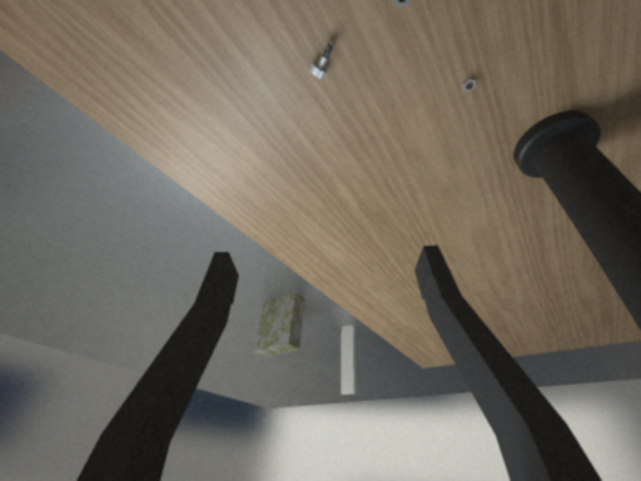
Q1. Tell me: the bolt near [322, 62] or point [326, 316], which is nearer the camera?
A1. bolt near [322, 62]

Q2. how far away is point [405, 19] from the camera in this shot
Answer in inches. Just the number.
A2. 11.6

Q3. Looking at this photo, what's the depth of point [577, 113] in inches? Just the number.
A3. 13.7

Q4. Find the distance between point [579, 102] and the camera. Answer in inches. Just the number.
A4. 13.6

